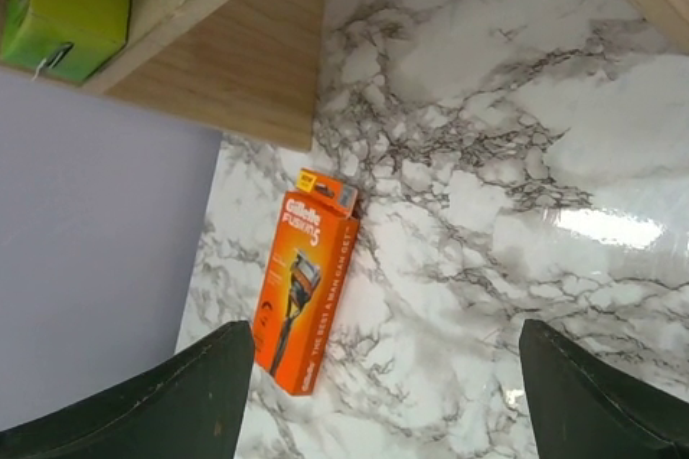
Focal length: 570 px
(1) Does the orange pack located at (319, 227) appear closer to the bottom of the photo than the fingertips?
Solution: no
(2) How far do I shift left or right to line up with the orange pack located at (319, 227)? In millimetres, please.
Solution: 73 millimetres to the left
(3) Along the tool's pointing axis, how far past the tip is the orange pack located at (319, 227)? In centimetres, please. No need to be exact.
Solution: 28 centimetres
